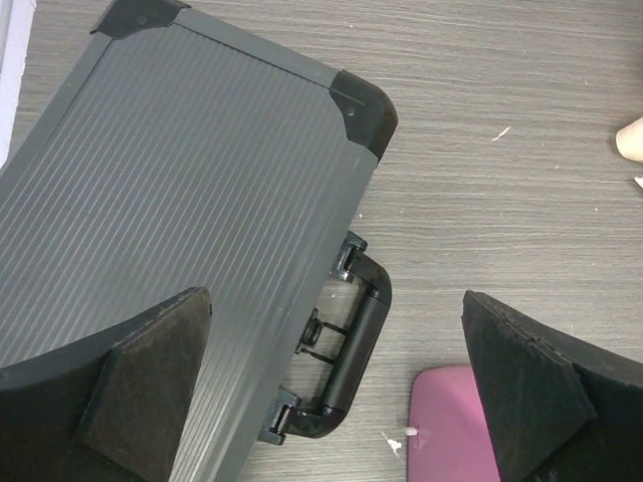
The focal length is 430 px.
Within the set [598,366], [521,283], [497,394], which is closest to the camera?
[598,366]

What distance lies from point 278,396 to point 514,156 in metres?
0.300

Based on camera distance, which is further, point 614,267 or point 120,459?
point 614,267

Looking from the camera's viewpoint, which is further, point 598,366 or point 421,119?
point 421,119

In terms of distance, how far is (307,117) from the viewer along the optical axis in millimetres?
280

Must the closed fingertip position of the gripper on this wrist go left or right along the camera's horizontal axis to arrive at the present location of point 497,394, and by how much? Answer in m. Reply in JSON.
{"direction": "right", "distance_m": 0.043}

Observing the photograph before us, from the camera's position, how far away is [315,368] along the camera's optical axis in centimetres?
34.5

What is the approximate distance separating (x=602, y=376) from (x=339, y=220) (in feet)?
0.674

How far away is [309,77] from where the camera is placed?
28.4 centimetres

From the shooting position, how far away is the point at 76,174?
0.867ft

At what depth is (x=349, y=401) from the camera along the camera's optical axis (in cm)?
33.1

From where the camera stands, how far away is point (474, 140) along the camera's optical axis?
15.74 inches

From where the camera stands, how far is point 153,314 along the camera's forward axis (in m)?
0.116

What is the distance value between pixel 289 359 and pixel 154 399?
6.02 inches

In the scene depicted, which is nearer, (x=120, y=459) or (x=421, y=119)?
(x=120, y=459)

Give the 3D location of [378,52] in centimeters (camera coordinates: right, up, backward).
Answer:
(5.5, 18.0, -41.1)

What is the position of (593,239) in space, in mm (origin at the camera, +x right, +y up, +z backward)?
(253, 1, -389)

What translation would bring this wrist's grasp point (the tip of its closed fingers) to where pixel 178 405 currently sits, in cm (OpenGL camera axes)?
(-4.4, -2.7, 2.7)

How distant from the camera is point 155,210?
263mm

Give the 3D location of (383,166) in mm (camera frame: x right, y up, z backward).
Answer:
(56, 67, -388)

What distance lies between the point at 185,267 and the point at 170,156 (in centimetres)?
7.0

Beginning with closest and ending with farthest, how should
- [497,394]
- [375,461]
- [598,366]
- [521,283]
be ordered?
[598,366], [497,394], [375,461], [521,283]

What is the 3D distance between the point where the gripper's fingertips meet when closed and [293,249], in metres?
0.116

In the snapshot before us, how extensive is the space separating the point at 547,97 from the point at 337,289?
28.2 centimetres

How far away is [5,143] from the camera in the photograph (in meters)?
0.376

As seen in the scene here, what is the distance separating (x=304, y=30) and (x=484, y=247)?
0.859 ft

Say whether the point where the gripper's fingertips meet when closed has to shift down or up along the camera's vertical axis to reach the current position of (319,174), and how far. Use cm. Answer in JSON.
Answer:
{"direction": "up", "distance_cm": 6.1}
